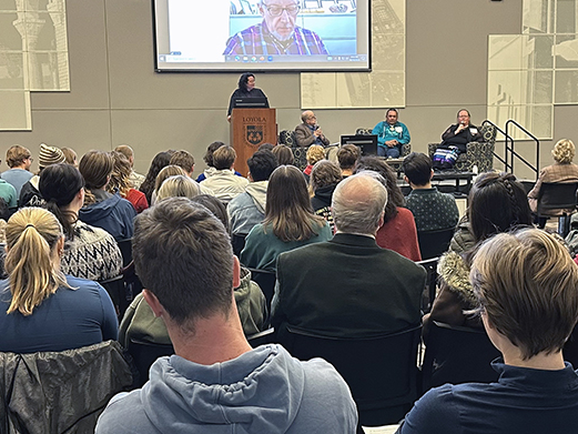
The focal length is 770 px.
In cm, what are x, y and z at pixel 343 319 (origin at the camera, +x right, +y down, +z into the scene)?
(18, 34, 255)

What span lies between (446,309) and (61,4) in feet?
31.1

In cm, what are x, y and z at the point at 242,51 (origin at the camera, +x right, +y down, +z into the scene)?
(-66, -236, 1103)

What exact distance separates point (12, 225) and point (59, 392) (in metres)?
0.65

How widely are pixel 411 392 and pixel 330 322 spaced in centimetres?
37

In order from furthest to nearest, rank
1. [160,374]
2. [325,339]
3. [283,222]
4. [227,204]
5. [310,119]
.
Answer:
[310,119]
[227,204]
[283,222]
[325,339]
[160,374]

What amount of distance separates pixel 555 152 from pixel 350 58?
5136mm

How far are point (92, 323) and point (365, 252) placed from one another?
0.92 m

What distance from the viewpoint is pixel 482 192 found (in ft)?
10.0

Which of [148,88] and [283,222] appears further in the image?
[148,88]

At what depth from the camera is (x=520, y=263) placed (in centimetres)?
144

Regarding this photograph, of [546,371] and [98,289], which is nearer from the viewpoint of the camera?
[546,371]

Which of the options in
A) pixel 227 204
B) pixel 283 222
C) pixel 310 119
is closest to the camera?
pixel 283 222

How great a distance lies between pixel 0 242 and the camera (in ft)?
12.5

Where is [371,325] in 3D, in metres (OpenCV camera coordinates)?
(0.27, 0.36, 2.54)

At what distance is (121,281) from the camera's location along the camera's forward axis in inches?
139

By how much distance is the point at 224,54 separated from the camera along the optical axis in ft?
36.0

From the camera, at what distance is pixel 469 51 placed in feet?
38.1

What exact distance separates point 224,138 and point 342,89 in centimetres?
187

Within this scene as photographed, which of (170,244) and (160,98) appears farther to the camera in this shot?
(160,98)

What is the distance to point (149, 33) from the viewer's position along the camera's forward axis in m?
10.9

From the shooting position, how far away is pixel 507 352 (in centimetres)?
145

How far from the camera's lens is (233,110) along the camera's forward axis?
1020cm
